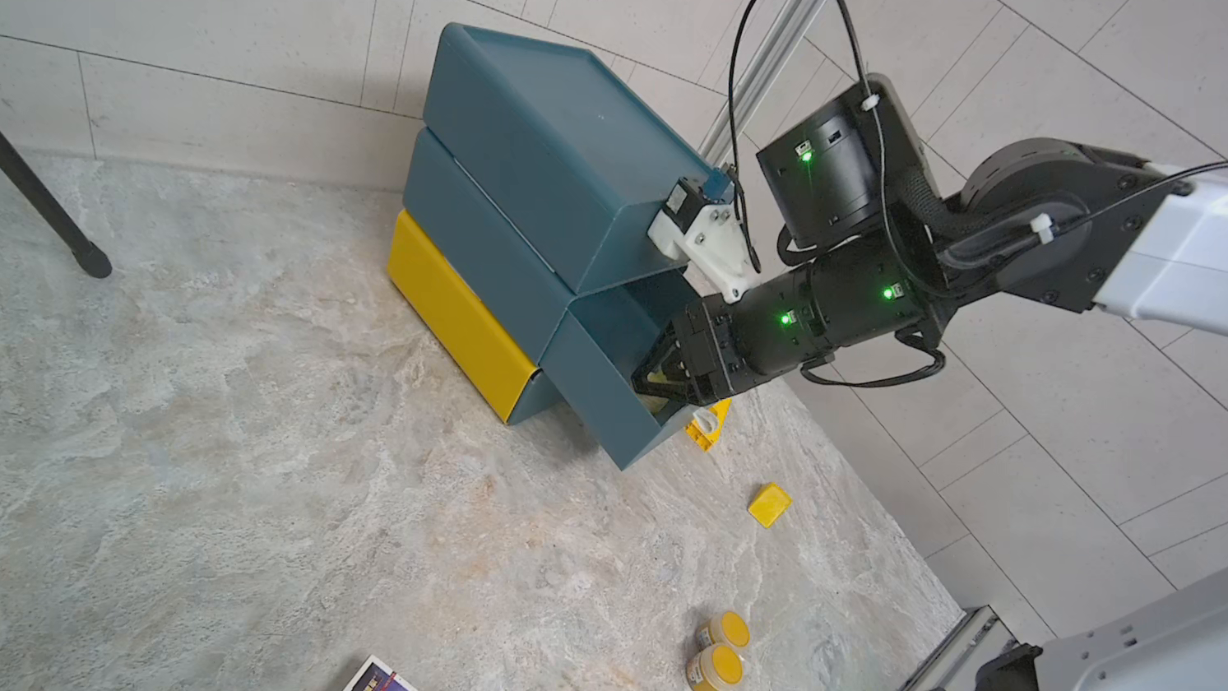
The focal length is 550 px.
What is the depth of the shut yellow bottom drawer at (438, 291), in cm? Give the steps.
Real size ≈ 18.4 cm
Opposite edges: (394, 235), (520, 396)
Size in the image = sqrt((520 - 394)^2 + (396 - 235)^2) = 204 px
Distance = focal length * real size / size in the image = 550 * 18.4 / 204 = 49.6 cm
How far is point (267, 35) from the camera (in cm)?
47.0
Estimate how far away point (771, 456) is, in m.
0.655
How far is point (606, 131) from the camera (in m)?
0.413
